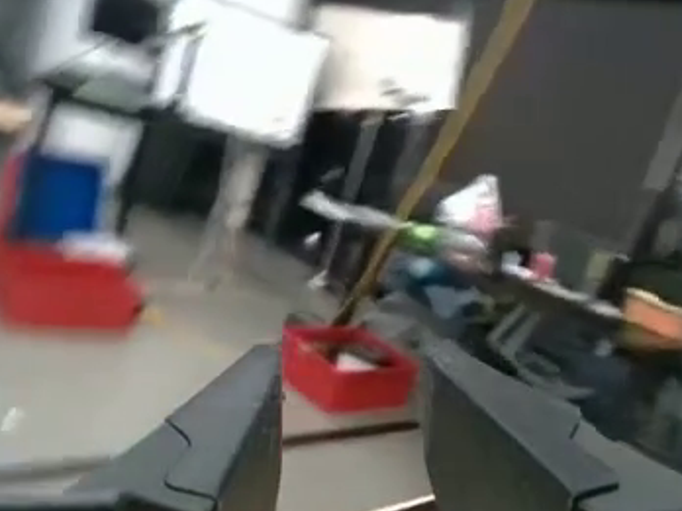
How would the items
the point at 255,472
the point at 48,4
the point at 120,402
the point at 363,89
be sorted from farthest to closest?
the point at 363,89 → the point at 48,4 → the point at 120,402 → the point at 255,472

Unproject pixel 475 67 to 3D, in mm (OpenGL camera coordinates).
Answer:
(772, 1098, -3790)

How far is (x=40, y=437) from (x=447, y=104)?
2.904 meters

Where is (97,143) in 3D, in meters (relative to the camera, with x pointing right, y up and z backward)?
(-1.435, 0.656, -3.616)

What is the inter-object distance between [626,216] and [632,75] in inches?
28.04

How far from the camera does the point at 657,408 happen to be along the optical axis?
284.8 cm

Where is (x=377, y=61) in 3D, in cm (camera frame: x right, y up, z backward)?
(22.4, 125.8, -416.1)

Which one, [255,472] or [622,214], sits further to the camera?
[622,214]

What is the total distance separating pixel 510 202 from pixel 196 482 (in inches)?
147.82

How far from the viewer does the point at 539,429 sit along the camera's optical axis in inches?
2.89

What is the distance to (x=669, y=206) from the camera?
10.495 feet

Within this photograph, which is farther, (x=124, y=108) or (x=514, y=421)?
(x=124, y=108)

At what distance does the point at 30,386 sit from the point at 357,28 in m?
3.092

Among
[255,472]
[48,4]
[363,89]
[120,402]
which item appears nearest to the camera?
[255,472]

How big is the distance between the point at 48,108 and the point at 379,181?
203.3 centimetres

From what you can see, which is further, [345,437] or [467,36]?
[467,36]

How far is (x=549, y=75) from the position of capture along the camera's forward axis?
355.7 centimetres

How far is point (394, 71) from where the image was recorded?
4082 mm

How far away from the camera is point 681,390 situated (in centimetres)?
279.9

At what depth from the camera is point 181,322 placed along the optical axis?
11.304 ft

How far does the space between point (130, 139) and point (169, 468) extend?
3.961 metres

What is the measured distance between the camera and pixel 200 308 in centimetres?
374.5

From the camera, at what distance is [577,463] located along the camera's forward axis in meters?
0.066
